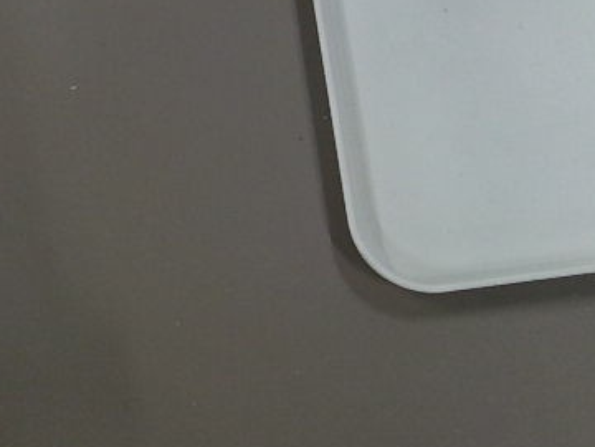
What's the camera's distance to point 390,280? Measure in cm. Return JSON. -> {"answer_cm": 31.5}
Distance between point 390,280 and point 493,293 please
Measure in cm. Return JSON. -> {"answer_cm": 4.5}
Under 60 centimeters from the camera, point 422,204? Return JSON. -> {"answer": true}
